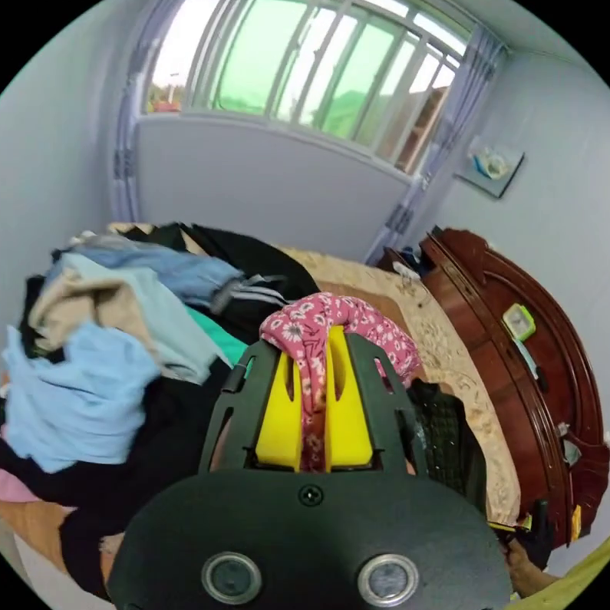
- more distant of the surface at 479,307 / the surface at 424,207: surface at 424,207
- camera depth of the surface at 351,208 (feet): 6.1
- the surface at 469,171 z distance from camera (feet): 4.4
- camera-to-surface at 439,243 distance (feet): 5.0
